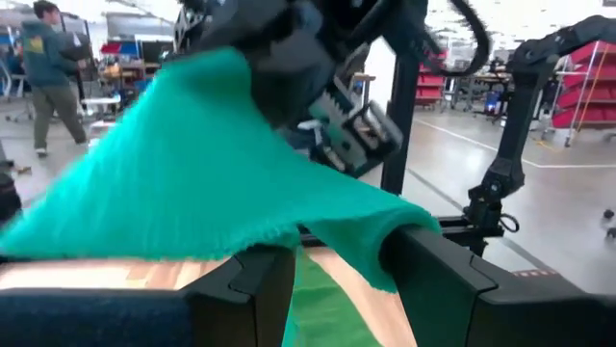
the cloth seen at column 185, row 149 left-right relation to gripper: left
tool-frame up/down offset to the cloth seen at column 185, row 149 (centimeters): up: 2.9
